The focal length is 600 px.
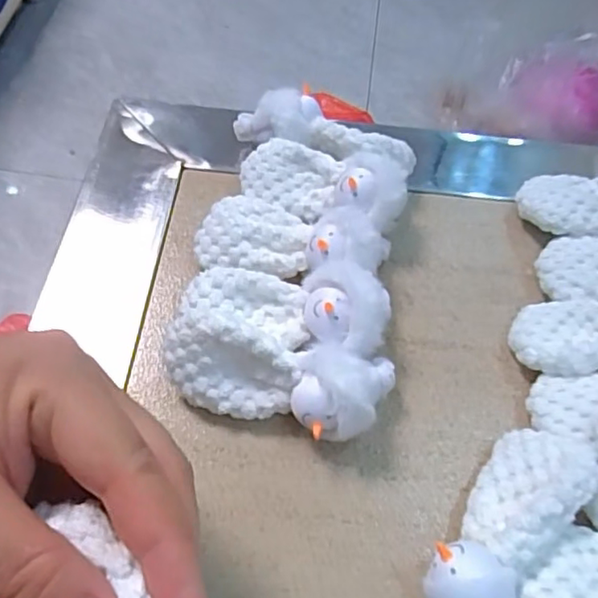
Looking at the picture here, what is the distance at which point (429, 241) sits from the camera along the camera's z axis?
0.31 meters

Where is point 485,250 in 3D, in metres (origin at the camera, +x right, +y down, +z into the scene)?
(0.096, -0.025, 0.305)

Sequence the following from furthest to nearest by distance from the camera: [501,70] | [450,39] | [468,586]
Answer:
1. [450,39]
2. [501,70]
3. [468,586]

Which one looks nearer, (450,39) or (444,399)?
(444,399)

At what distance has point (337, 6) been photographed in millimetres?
1646

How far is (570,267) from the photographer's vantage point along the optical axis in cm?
28.0

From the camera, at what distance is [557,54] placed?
1.00 meters

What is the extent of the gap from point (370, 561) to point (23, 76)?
1449 mm

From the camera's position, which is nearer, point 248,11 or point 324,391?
point 324,391

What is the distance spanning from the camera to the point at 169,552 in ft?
0.48

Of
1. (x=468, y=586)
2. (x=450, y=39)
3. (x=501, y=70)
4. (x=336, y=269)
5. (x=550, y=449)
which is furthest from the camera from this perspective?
(x=450, y=39)

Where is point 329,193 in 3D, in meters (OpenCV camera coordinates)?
(0.016, -0.053, 0.292)

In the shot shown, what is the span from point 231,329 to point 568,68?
1.01m

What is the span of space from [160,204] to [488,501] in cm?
20.7

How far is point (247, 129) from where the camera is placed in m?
0.32

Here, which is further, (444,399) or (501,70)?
(501,70)

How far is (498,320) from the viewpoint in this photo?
282 mm

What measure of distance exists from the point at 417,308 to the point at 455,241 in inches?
1.89

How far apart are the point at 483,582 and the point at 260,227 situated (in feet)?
0.55

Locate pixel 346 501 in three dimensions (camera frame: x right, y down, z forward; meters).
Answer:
(0.019, 0.080, 0.239)

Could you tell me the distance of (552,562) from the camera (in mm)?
213

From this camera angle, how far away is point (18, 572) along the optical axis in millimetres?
137

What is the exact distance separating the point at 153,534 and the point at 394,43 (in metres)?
1.63
